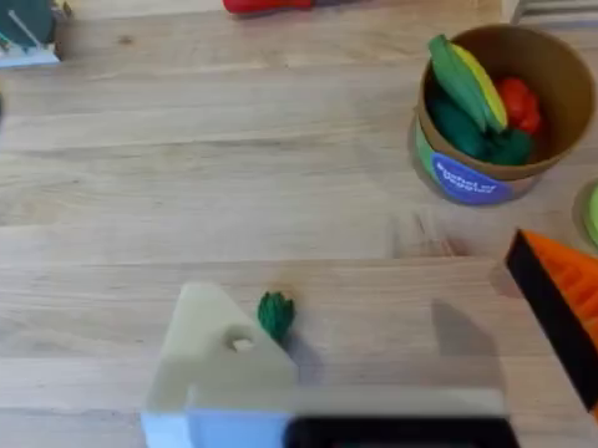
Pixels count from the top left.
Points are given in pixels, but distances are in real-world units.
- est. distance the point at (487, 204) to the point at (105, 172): 40 cm
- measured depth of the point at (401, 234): 44 cm
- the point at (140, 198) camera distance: 49 cm
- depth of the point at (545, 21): 50 cm
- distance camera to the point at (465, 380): 40 cm
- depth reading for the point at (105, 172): 50 cm
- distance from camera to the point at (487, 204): 44 cm
